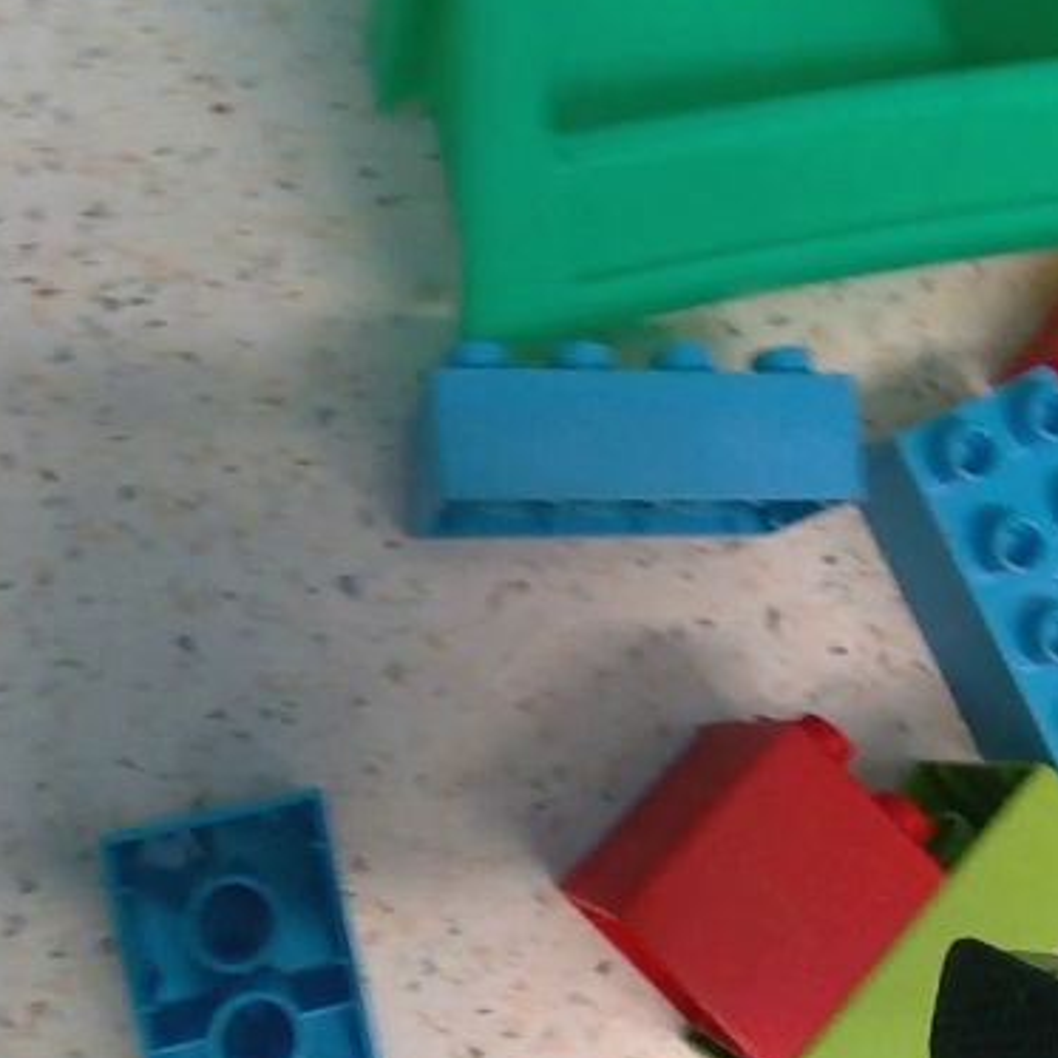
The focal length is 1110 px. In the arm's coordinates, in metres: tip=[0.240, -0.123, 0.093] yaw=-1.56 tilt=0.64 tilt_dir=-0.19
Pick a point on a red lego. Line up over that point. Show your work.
Red lego: pixel (764, 877)
Where the gripper would land: (346, 911)
Offset right in the image ≈ 0.057 m
Offset up in the image ≈ 0.004 m
Image right, in the arm's axes = (cos(yaw), sin(yaw)) = (cos(-1.56), sin(-1.56)) = (0.011, -1.000)
Image up, in the arm's axes = (-sin(yaw), cos(yaw)) = (1.000, 0.011)
Move = offset right × image right + offset up × image up = 0.057 × (0.011, -1.000) + 0.004 × (1.000, 0.011) = (0.005, -0.057) m
Target = tip + move = (0.240, -0.123) + (0.005, -0.057) = (0.245, -0.180) m
Length of the move = √(0.005² + (-0.057)²) = 0.057 m
Already lined up (within 0.02 m)? 0.057 ≥ 0.02, so no
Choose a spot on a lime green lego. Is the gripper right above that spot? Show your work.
Lime green lego: pixel (1033, 883)
Where the gripper would land: (346, 911)
Offset right in the image ≈ 0.096 m
Offset up in the image ≈ 0.003 m
Image right, in the arm's axes = (cos(yaw), sin(yaw)) = (cos(-1.56), sin(-1.56)) = (0.011, -1.000)
Image up, in the arm's axes = (-sin(yaw), cos(yaw)) = (1.000, 0.011)
Move = offset right × image right + offset up × image up = 0.096 × (0.011, -1.000) + 0.003 × (1.000, 0.011) = (0.004, -0.096) m
Target = tip + move = (0.240, -0.123) + (0.004, -0.096) = (0.244, -0.219) m
Length of the move = √(0.004² + (-0.096)²) = 0.096 m
Lined up (within 0.02 m)? 0.096 ≥ 0.02, so no
